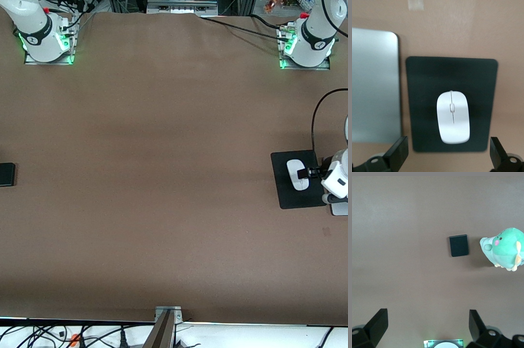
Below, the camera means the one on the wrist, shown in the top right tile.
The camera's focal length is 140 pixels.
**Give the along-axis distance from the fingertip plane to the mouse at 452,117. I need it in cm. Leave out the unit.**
8.2

